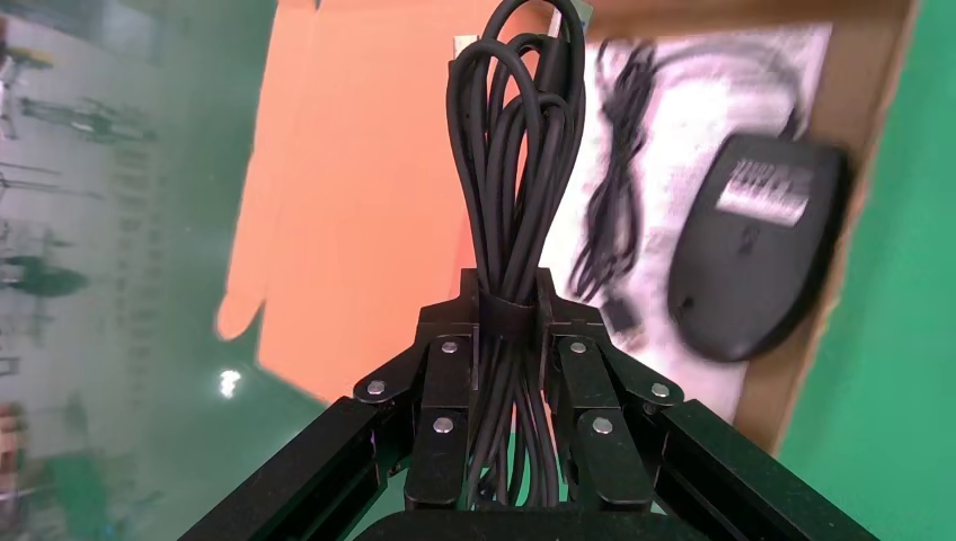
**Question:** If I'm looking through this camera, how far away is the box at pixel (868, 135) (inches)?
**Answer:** I'd estimate 7.8 inches.

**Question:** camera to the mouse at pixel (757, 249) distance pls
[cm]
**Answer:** Looks like 21.4 centimeters.

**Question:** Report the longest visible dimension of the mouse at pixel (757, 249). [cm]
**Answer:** Best guess, 10.2 centimeters.

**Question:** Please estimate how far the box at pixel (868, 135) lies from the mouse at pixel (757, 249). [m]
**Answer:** The distance is about 0.061 meters.

